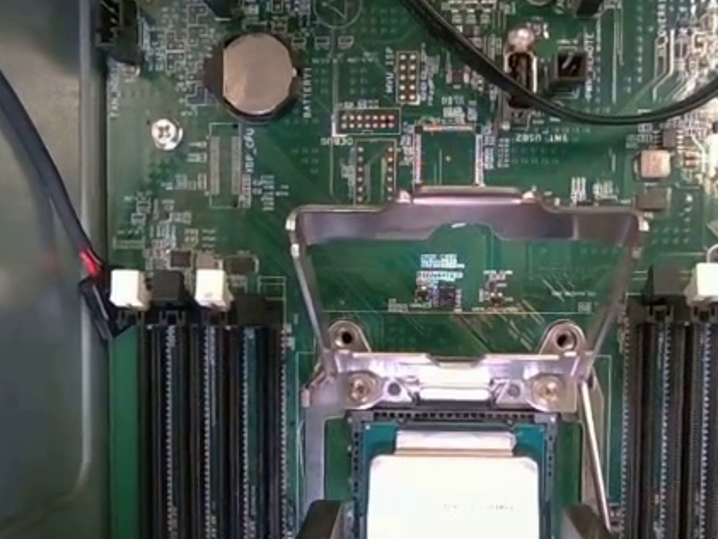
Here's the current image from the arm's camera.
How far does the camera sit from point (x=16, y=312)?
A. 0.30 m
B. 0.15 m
B. 0.15 m

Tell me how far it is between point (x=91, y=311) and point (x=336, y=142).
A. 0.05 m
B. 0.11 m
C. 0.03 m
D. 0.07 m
D. 0.07 m

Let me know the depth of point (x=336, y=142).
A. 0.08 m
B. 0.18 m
B. 0.18 m

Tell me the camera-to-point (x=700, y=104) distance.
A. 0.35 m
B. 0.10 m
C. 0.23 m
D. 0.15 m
D. 0.15 m

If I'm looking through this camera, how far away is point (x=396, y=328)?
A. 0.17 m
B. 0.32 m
A. 0.17 m

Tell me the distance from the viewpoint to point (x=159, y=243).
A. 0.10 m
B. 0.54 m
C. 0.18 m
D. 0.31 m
C. 0.18 m

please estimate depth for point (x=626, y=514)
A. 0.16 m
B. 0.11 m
A. 0.16 m

